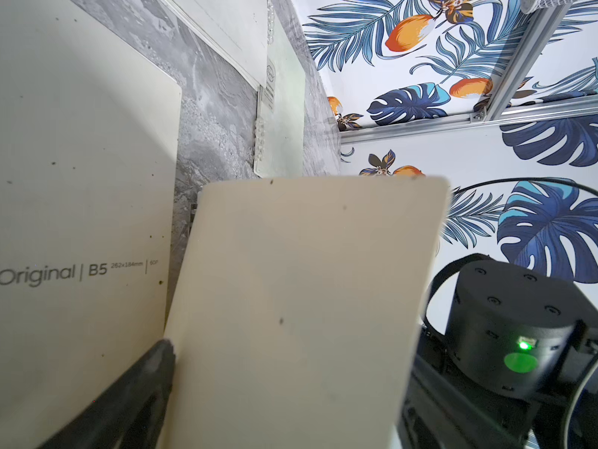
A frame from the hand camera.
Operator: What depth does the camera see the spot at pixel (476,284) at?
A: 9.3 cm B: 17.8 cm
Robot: B
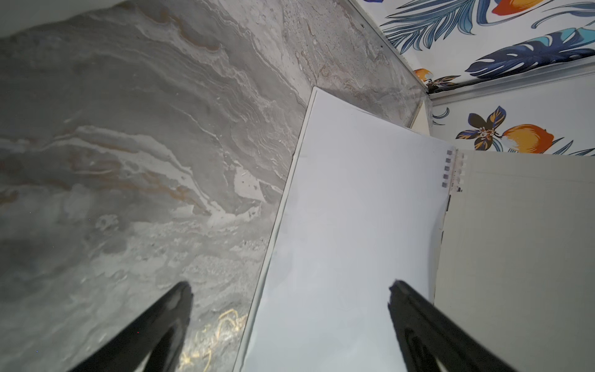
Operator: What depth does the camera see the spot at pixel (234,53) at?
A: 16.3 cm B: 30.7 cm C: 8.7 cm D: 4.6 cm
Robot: A
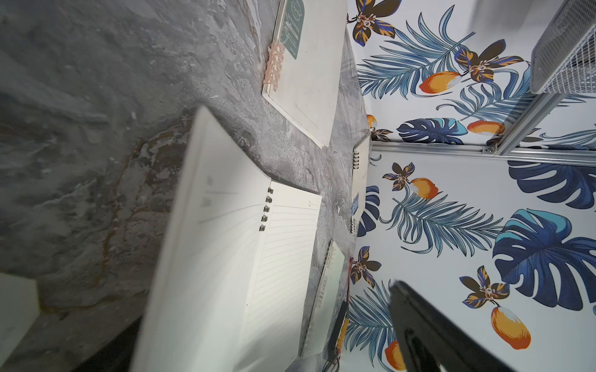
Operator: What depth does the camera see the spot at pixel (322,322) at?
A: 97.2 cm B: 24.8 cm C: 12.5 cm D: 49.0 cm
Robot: D
